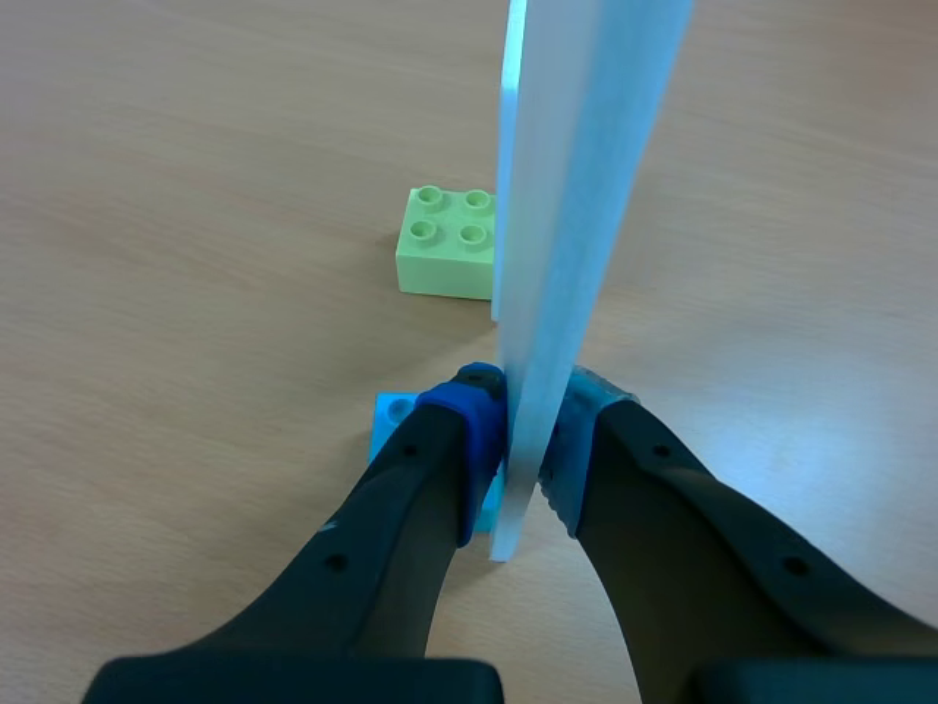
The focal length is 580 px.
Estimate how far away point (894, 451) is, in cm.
17.5
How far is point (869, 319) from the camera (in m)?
0.201
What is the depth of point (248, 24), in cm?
27.4
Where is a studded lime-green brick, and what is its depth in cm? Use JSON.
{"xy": [447, 231], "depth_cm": 19.2}
